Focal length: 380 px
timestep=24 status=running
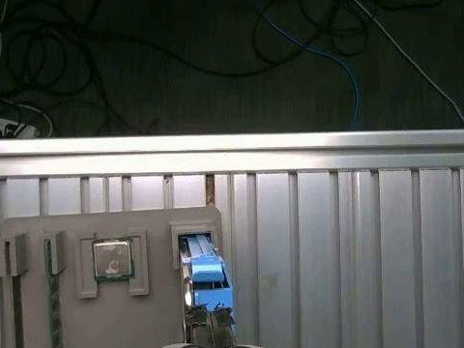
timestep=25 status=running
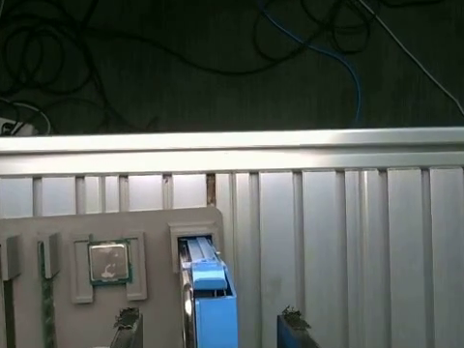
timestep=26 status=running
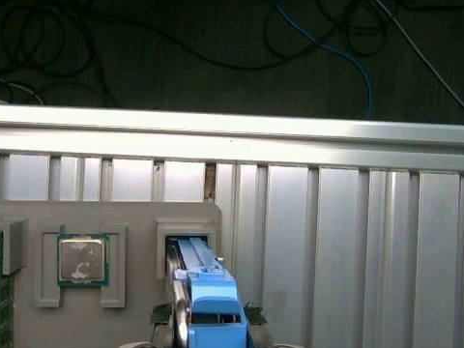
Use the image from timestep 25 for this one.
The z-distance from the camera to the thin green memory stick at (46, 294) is 32 cm.
